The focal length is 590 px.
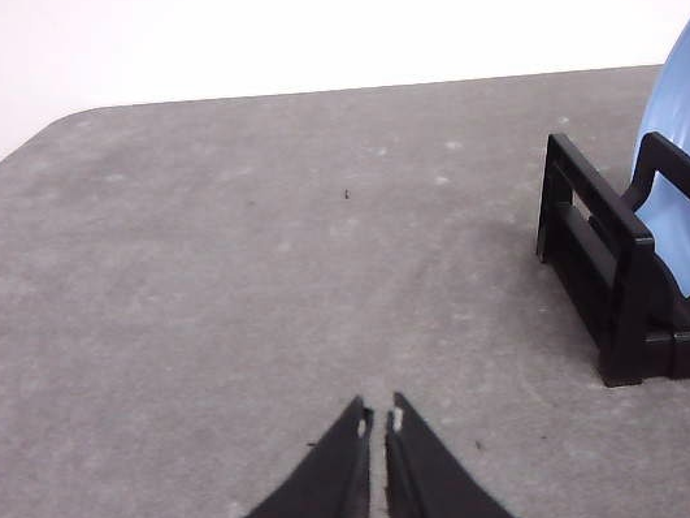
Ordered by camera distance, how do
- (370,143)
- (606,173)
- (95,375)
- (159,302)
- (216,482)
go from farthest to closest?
1. (370,143)
2. (606,173)
3. (159,302)
4. (95,375)
5. (216,482)

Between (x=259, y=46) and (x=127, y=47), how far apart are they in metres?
0.15

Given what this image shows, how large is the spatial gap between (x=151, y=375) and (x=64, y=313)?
0.301 ft

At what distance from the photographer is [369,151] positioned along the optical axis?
53.2 centimetres

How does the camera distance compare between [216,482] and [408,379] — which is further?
[408,379]

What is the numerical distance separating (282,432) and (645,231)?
177 millimetres

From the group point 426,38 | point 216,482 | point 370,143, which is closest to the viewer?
point 216,482

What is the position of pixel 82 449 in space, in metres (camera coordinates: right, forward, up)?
(-0.118, 0.272, -0.086)

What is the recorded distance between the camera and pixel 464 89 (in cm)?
65.4

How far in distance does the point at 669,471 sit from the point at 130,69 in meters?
0.67

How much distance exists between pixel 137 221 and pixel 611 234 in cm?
34.2

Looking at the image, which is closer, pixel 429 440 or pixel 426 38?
pixel 429 440

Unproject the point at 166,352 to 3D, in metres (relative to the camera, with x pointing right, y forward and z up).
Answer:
(-0.096, 0.323, -0.050)

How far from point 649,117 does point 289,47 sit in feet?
1.43

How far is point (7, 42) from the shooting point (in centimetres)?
69.1

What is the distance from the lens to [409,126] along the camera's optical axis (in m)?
0.57

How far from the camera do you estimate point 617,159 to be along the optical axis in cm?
46.8

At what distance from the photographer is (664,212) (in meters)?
0.32

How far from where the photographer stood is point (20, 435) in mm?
284

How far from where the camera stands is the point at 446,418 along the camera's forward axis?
0.863ft

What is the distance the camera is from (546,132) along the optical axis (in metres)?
0.53

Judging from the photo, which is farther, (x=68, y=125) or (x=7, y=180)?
(x=68, y=125)

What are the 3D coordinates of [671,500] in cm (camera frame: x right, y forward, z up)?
(12.3, 21.6, -9.1)
